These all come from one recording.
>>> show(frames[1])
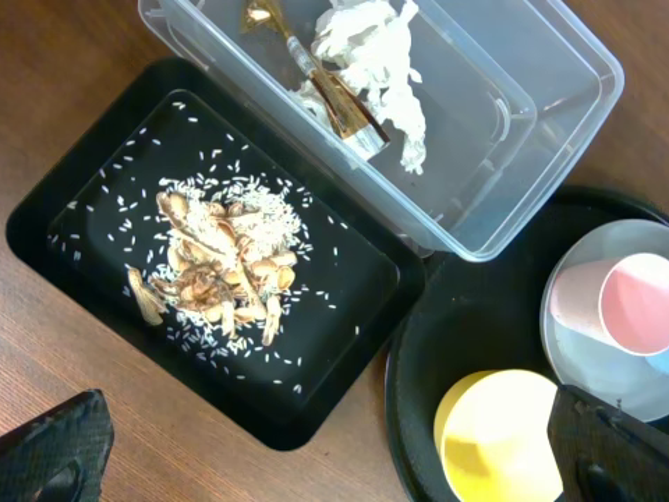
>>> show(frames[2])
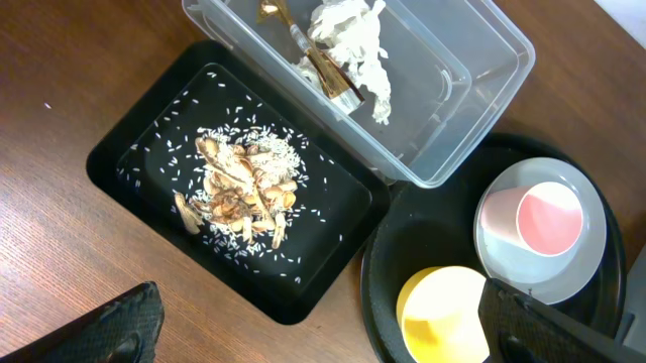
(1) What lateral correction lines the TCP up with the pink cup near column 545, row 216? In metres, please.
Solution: right by 0.229
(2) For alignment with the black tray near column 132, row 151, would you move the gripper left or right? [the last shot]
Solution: left
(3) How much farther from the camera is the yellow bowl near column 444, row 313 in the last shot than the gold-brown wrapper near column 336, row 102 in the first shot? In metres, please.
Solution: 0.062
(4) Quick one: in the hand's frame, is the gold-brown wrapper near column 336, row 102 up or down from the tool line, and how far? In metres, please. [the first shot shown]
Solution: up by 0.023
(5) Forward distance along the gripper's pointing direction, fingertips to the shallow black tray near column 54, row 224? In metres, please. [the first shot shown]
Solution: 0.253
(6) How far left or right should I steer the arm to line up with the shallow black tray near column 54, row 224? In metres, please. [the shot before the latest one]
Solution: left by 0.218
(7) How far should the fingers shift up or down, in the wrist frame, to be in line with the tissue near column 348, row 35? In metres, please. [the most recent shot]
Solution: up by 0.059
